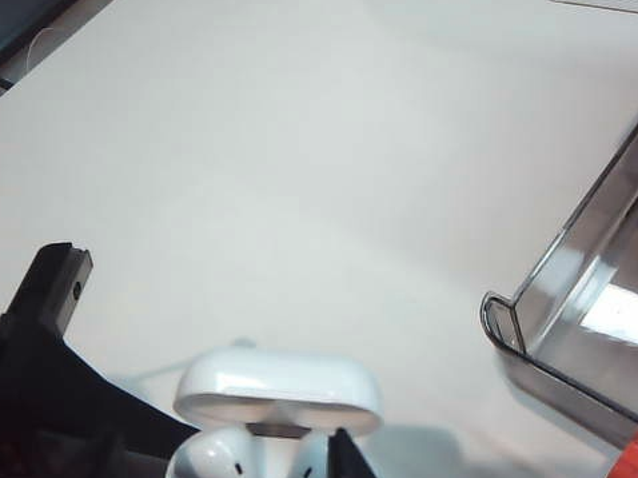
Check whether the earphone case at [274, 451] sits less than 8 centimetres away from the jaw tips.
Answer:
Yes.
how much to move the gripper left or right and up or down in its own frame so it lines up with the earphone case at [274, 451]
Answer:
Right 0.6 centimetres / down 2.7 centimetres.
